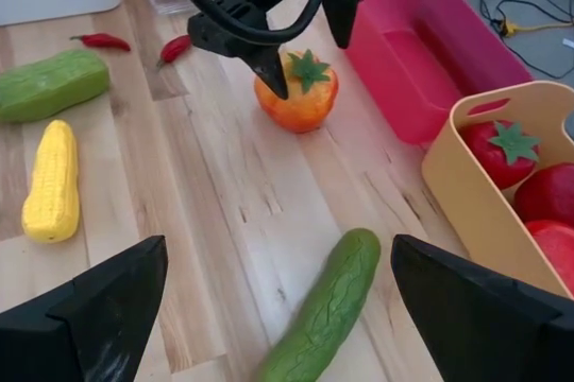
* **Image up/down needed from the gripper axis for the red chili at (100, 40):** up
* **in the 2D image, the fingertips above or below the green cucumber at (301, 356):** above
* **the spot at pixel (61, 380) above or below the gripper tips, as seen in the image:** below
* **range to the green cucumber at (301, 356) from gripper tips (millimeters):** 156
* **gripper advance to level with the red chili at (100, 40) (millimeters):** 332
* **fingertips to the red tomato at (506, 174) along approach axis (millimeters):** 191
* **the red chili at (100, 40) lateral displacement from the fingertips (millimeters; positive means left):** +181
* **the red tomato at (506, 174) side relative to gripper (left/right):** right
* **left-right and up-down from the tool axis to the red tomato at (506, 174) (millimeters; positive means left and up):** -216, -34
